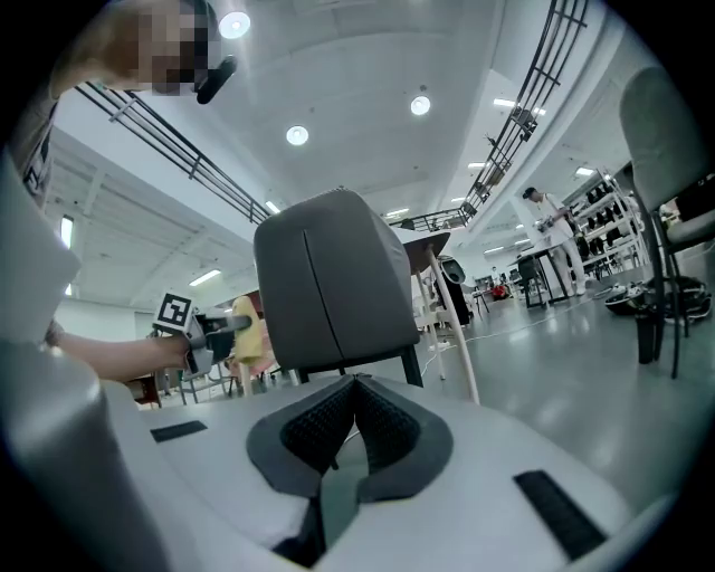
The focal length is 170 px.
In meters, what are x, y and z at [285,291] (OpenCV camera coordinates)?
(-0.174, 0.001, 0.395)

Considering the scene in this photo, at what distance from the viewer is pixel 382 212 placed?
879.8 cm

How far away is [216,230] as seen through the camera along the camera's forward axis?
226.3cm

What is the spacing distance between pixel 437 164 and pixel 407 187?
1.759 m

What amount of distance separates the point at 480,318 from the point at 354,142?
6.380m

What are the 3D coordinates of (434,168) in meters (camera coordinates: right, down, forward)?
(3.368, -5.342, 6.030)

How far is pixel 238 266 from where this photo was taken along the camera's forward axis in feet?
13.172

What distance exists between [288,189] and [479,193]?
6706mm

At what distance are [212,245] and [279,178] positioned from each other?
3.503 m

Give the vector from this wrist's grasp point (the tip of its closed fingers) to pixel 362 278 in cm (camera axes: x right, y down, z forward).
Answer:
(2.0, -7.9, 26.4)

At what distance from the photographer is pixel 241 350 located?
32.0 centimetres

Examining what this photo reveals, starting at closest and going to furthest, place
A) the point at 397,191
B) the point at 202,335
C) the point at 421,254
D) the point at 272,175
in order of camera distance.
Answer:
the point at 202,335
the point at 421,254
the point at 272,175
the point at 397,191

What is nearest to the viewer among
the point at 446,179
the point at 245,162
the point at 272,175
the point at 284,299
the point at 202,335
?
the point at 202,335

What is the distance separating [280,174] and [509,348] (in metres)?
6.936

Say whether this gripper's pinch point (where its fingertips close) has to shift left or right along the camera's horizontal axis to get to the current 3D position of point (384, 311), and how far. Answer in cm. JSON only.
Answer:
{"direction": "right", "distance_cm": 6.9}

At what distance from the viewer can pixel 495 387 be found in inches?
26.20

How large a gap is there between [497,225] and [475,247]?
1.811 meters

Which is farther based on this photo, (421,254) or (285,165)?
(285,165)

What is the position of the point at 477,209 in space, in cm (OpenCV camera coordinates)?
(448.6, -301.7, 512.7)

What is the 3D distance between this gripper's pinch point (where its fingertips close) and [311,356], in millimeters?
324

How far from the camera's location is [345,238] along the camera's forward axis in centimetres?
37.2

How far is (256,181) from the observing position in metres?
4.011

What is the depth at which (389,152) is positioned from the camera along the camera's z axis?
17.161 feet

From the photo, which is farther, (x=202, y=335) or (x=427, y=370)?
(x=427, y=370)

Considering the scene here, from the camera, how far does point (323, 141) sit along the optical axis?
4.363 meters

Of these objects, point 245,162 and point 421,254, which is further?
point 245,162

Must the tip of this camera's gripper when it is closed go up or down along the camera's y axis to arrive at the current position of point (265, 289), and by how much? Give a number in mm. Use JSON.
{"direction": "up", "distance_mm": 55}
